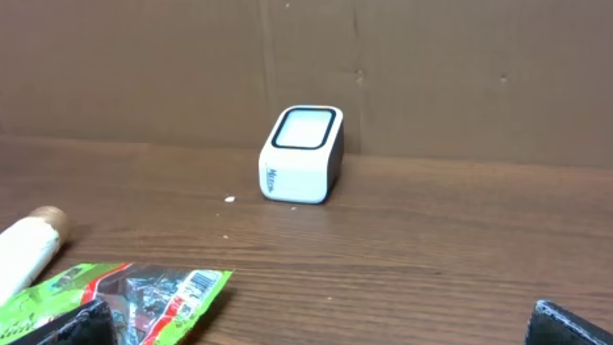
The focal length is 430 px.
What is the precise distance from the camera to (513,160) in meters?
0.596

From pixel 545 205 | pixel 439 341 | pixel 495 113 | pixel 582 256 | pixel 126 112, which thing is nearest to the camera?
pixel 439 341

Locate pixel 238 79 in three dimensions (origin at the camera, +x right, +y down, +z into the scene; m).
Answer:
(-0.110, -0.152, 0.693)

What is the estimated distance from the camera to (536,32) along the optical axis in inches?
20.57

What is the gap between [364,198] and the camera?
0.536 meters

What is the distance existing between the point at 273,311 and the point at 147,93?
539 mm

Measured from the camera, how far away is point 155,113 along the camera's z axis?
2.553 feet

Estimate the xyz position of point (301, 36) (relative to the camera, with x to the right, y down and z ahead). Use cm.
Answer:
(-0.7, -20.2, 62.8)

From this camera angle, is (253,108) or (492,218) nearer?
(492,218)

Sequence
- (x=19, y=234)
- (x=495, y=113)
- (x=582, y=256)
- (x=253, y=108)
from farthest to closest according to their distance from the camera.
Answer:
1. (x=253, y=108)
2. (x=495, y=113)
3. (x=19, y=234)
4. (x=582, y=256)

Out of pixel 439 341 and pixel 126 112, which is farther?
pixel 126 112

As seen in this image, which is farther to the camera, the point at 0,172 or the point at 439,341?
the point at 0,172

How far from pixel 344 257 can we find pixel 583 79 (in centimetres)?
38.6

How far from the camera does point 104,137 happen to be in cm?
84.4

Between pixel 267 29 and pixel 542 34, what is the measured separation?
1.242ft

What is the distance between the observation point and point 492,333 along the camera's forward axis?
12.83 inches

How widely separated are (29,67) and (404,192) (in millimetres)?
766

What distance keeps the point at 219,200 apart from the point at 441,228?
28.3 cm

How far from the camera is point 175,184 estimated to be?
62.0 cm

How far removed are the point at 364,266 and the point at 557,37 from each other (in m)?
0.380

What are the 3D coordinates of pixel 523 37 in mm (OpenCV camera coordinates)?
(276, -172, 530)

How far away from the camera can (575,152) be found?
56.4 centimetres

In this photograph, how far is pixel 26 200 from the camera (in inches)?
24.31
